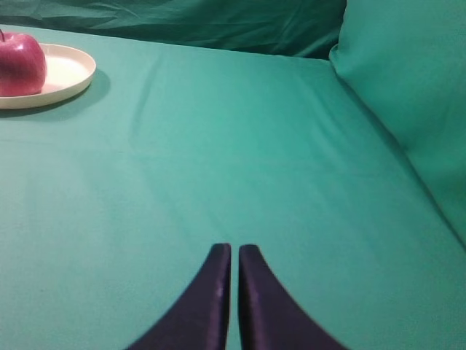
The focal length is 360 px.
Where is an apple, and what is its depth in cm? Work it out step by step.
Pixel: (23, 65)
Edges: (23, 33), (23, 95)
Size in the image = 95 - 33 = 62 px
True size ≈ 7.3 cm
Depth = focal length * true size / size in the image = 360 * 7.3 / 62 = 42.4 cm
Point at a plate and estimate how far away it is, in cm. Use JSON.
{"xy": [70, 65], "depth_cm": 54.0}
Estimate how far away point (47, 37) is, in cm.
64.3
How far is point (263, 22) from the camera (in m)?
0.686
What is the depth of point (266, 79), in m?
0.587
